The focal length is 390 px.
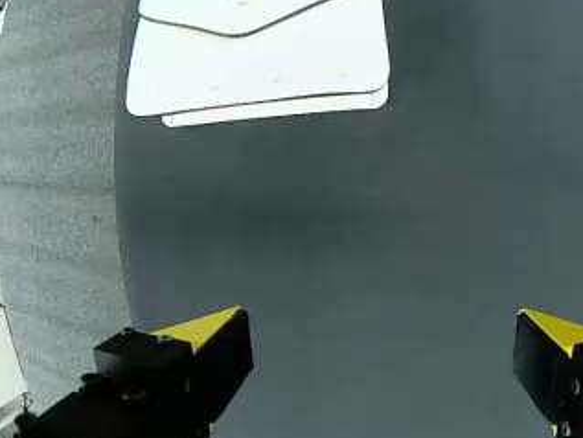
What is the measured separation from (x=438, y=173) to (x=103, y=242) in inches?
13.22

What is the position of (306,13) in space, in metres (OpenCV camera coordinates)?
(0.005, -0.140, 0.242)

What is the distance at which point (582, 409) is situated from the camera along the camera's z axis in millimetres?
60

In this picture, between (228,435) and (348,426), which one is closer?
(348,426)

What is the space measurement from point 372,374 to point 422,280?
0.100 metres

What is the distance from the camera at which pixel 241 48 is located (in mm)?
257

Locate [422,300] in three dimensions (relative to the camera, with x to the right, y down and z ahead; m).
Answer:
(0.107, 0.071, 0.311)

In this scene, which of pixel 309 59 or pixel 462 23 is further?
pixel 462 23

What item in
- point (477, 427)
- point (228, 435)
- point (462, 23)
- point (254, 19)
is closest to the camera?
point (254, 19)

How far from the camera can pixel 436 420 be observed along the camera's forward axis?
0.322m

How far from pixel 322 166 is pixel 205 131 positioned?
4.38 inches

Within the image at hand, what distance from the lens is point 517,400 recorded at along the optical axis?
302mm

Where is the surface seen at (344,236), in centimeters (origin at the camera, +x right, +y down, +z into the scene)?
(4.4, 1.4, 31.9)

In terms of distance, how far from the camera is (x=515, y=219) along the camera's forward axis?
0.284 meters

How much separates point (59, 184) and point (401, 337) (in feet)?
1.287

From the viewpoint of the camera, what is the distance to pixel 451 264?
301 millimetres

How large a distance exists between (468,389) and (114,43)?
0.489 meters

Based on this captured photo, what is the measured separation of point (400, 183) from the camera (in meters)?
0.303

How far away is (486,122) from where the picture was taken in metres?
0.280

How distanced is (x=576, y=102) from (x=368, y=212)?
209 mm

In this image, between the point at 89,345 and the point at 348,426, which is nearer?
the point at 348,426

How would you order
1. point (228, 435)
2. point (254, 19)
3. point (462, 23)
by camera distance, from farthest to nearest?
point (228, 435)
point (462, 23)
point (254, 19)

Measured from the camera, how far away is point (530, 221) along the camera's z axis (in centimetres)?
28.1
